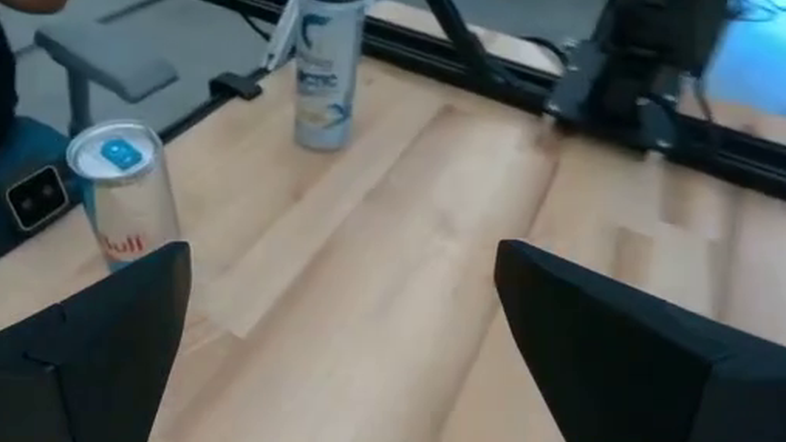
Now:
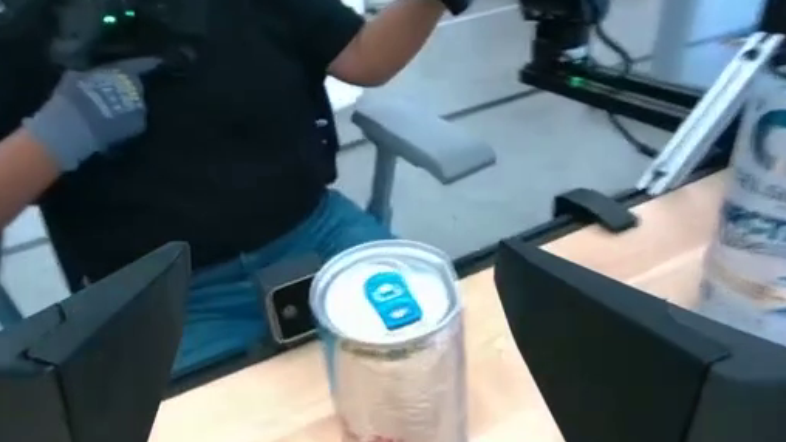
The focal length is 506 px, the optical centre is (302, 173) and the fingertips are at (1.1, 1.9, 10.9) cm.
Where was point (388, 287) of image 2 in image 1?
[116, 147]
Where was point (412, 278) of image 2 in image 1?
[130, 139]
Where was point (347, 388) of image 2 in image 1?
[103, 214]
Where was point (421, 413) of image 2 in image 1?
[152, 217]
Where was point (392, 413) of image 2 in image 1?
[135, 220]
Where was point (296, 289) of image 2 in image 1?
[28, 186]
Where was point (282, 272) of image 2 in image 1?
[11, 175]
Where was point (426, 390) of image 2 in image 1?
[152, 201]
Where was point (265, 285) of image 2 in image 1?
[2, 186]
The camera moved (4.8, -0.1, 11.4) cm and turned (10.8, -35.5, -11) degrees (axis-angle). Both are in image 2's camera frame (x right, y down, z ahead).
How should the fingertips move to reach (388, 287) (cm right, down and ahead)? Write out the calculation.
Match in image 1: (116, 147)
Lens distortion: small
Corrected for the turn = (116, 147) rotated by (-10.8, 35.5, 11) degrees = (438, 241)
Disparity in x = 438 - 388 = 50 px
Pixels from centre = 438 - 302 = 136 px
Depth = (focal length * move right - pixels from centre * move ahead) / disparity = (506 * 4.8 - 136 * 11.4) / 50 = (2428.8 - 1550.4) / 50 = 878.4 / 50 = 17.6 cm
Right of the camera = (x - centre x) * depth / focal length = (388 - 302) * 17.6 / 506 = 3.0 cm
Down from the camera = (y - centre y) * depth / focal length = (287 - 173) * 17.6 / 506 = 4.0 cm
From the fingertips = (right, down, depth) - fingertips = (3.0, 4.0, 17.6) - (1.1, 1.9, 10.9) = (1.9, 2.1, 6.7) cm
Would the fingertips close on that exact spot? no
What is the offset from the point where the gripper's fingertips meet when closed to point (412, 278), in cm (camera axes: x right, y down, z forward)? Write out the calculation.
Match in image 1: (130, 139)
Lens distortion: small
Corrected for the turn = (130, 139) rotated by (-10.8, 35.5, 11) degrees = (453, 236)
Disparity in y = 236 - 278 = -42 px
Pixels from centre = 236 - 173 = 63 px
Depth = (focal length * move down - pixels from centre * move ahead) / disparity = (506 * (-0.1) - 63 * 11.4) / (-42) = (-50.6 - 718.2) / (-42) = -768.8 / (-42) = 18.3 cm
Right of the camera = (x - centre x) * depth / focal length = (412 - 302) * 18.3 / 506 = 4.0 cm
Down from the camera = (y - centre y) * depth / focal length = (278 - 173) * 18.3 / 506 = 3.8 cm
From the fingertips = (right, down, depth) - fingertips = (4.0, 3.8, 18.3) - (1.1, 1.9, 10.9) = (2.9, 1.9, 7.4) cm
Would the fingertips close on that exact spot? no
